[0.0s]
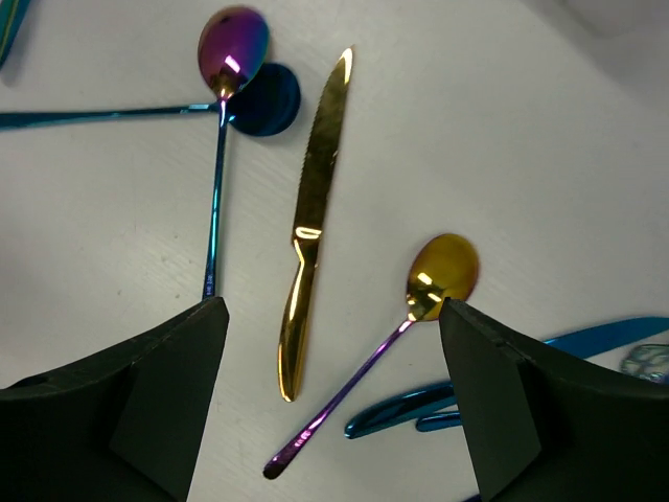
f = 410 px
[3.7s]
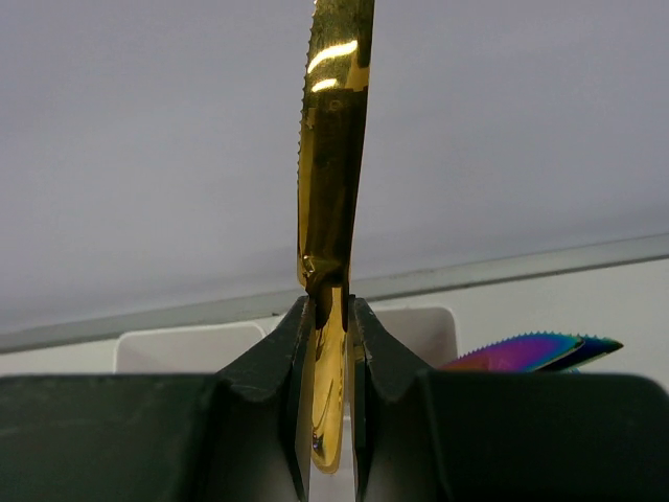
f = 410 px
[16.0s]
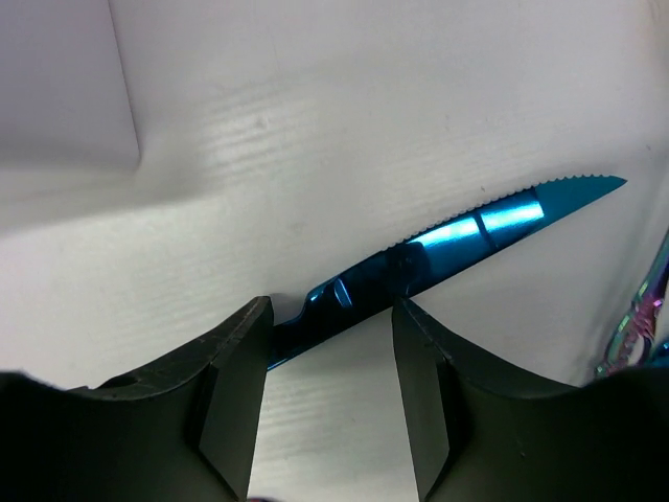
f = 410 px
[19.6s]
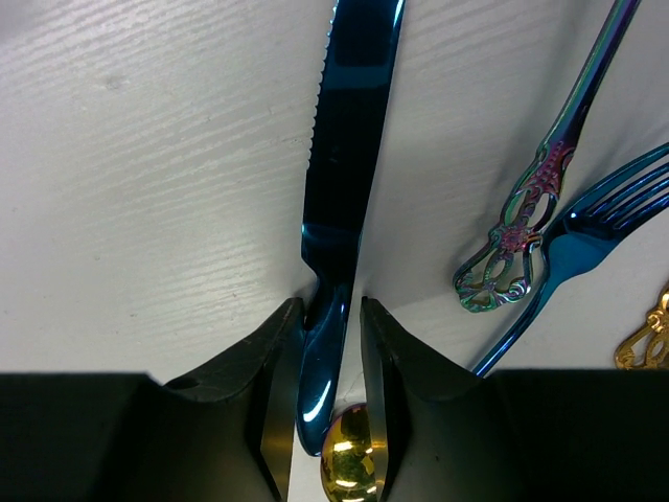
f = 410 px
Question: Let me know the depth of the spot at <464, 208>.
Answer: That's 12.9 centimetres.

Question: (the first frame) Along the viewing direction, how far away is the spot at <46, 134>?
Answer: It's about 25.3 centimetres away.

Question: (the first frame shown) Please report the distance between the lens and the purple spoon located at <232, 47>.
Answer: I'd estimate 22.0 centimetres.

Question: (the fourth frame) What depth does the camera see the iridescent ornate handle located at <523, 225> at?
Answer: Roughly 12.4 centimetres.

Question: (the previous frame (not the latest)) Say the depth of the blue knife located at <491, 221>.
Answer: The depth is 14.5 centimetres.

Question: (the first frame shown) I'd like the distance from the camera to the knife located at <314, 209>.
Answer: Around 24.7 centimetres.

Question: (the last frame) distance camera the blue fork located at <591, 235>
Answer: Somewhere near 13.0 centimetres.

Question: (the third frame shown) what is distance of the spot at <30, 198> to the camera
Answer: It's roughly 14.8 centimetres from the lens.

